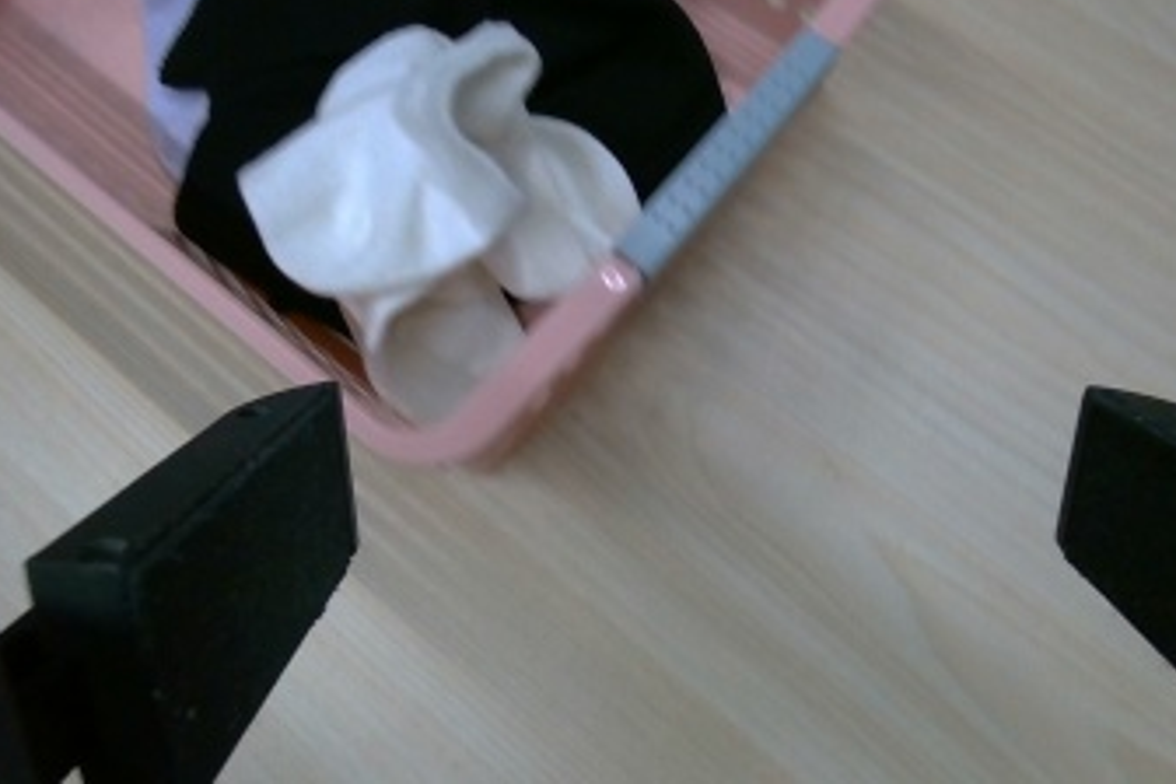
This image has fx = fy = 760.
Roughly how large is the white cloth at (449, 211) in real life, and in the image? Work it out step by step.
Physical size ≈ 8.7 cm
Endpoints: (336, 70), (519, 297)
Size in pixels = √((519 − 336)² + (297 − 70)²) = 292 px
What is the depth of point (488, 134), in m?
0.218
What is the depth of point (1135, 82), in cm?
28.4
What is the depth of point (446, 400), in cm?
22.3
